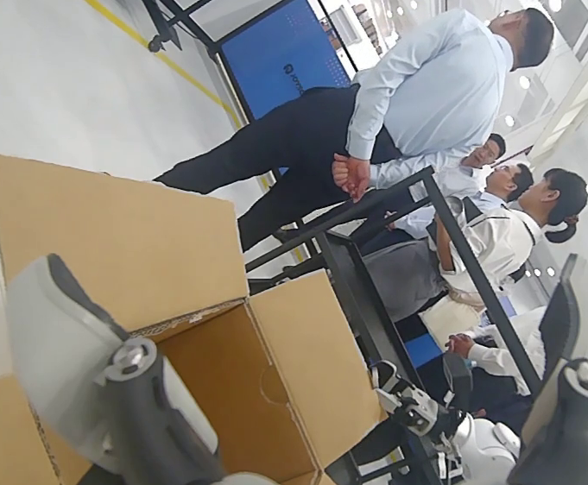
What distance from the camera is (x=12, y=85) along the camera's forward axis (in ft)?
4.925

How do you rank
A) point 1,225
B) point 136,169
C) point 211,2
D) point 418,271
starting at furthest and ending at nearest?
1. point 211,2
2. point 136,169
3. point 418,271
4. point 1,225

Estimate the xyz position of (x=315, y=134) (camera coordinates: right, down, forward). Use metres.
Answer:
(0.072, -0.363, 1.394)

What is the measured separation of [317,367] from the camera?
0.554 m

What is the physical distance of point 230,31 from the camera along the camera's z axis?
3.755m

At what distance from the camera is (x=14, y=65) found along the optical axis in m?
1.554

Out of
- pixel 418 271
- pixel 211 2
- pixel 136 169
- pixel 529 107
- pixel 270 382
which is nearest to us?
pixel 270 382

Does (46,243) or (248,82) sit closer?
(46,243)

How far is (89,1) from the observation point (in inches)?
88.81

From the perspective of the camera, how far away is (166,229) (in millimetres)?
375

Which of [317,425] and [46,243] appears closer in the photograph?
[46,243]

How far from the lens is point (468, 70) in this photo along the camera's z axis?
1213 millimetres

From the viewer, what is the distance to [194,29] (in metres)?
3.488

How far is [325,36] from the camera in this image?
133.99 inches

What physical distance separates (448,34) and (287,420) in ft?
3.968

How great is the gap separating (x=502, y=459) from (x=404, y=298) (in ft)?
2.972

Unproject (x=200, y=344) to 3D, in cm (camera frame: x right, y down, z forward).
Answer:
(-11.6, 12.9, 54.7)

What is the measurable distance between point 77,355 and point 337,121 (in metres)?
1.363

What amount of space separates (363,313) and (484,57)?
883 millimetres

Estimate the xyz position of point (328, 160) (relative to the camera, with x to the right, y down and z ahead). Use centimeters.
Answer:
(11.7, -28.0, 141.2)

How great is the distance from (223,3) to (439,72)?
283.6 centimetres

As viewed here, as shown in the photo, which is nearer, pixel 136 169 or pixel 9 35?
pixel 9 35

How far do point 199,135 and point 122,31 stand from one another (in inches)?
26.87
